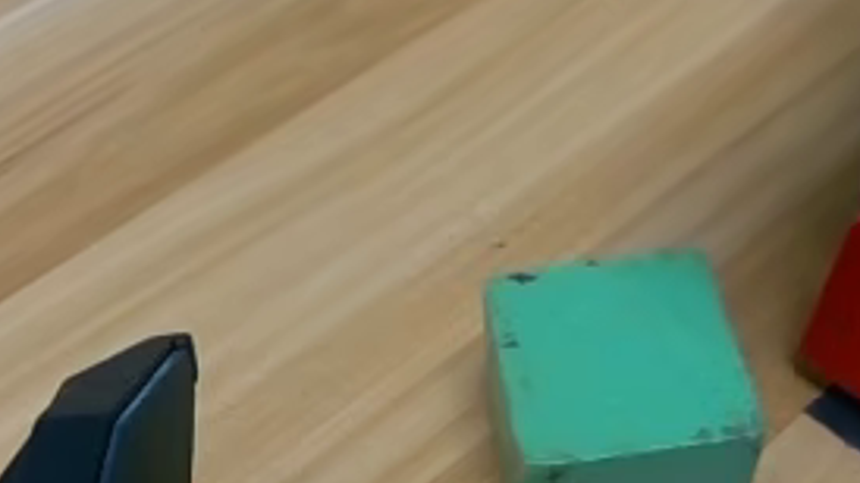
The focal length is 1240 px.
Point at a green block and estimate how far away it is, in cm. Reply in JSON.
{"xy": [619, 409], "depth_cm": 20.2}
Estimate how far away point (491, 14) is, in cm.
32.4
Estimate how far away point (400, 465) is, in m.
0.24
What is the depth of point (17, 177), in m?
0.30
